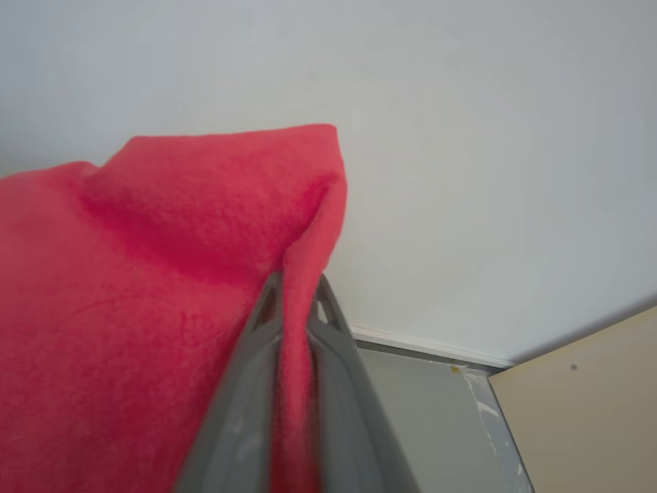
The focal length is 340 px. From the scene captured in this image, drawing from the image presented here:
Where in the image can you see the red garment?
(74, 307)

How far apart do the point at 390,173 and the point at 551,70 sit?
164mm

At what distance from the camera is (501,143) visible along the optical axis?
36.0 cm

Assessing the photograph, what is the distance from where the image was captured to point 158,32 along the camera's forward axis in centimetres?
24.9

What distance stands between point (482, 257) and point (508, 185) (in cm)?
12.1

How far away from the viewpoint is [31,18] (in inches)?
8.95

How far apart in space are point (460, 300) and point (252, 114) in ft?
1.43

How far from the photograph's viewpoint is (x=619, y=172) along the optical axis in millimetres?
418

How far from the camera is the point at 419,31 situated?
0.911 ft

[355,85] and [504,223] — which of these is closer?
[355,85]

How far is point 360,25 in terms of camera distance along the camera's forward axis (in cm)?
26.9

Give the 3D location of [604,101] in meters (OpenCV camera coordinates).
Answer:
(0.274, -0.143, 0.346)

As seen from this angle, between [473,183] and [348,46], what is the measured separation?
20.5 centimetres

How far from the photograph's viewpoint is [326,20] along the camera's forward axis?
10.35 inches

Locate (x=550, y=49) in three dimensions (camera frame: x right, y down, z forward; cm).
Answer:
(19.1, -16.9, 30.3)

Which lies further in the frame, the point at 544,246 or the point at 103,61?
the point at 544,246

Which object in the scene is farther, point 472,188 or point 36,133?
point 472,188

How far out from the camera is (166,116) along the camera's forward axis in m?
0.29
